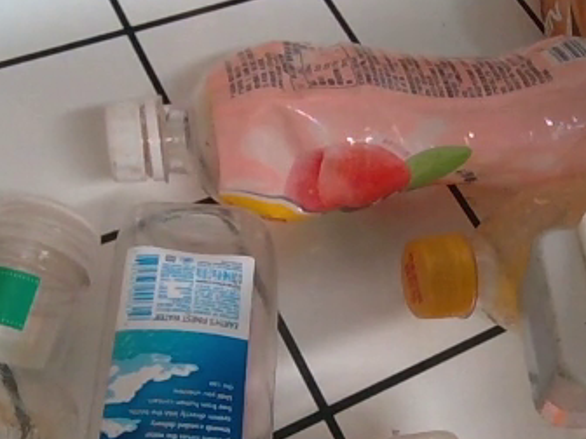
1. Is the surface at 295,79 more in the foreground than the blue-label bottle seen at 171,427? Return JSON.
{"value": false}
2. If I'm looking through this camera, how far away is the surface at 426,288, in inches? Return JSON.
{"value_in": 9}
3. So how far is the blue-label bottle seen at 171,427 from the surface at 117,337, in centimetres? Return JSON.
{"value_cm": 3}
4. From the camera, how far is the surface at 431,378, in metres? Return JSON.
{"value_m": 0.26}
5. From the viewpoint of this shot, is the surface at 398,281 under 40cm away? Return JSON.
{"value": true}
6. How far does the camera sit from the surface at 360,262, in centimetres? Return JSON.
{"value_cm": 29}
